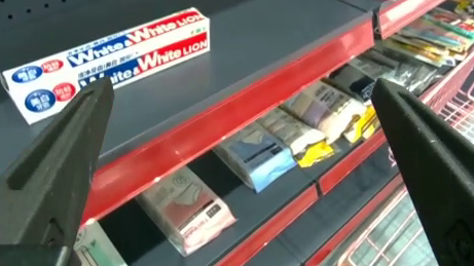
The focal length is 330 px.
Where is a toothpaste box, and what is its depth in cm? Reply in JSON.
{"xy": [139, 51], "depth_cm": 32.6}
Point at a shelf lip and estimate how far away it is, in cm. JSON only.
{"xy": [122, 178], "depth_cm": 27.9}
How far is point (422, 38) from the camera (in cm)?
103.7
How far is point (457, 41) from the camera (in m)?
1.02
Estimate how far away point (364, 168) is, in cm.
117.1
